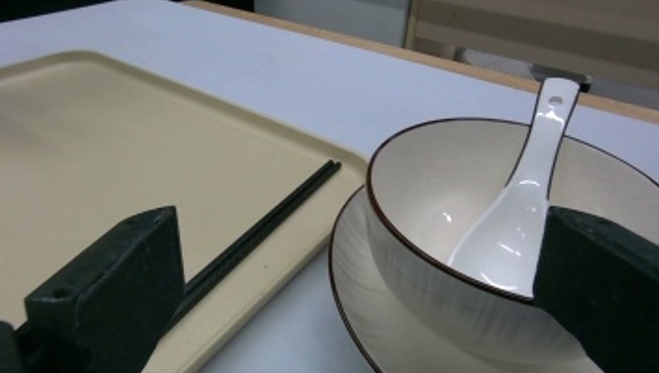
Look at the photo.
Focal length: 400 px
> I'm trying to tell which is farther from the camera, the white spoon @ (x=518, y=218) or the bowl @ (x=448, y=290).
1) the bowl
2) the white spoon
2) the white spoon
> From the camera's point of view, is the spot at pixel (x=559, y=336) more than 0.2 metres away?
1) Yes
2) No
2) No
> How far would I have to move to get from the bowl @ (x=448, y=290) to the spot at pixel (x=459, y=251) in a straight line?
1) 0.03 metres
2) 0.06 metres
2) 0.06 metres
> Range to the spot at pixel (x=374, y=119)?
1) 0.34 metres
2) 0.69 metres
1) 0.34 metres
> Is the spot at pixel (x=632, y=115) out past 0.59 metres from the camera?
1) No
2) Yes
1) No
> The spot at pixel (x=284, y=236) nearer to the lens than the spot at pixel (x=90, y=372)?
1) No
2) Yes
1) No
